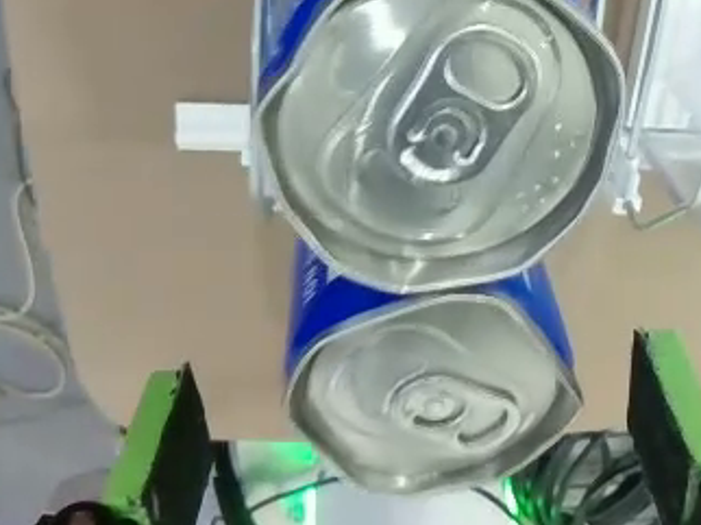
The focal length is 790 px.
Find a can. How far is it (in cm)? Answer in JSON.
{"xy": [436, 388], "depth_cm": 13.1}
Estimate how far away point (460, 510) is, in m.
0.481
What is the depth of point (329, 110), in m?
0.105
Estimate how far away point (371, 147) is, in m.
0.108
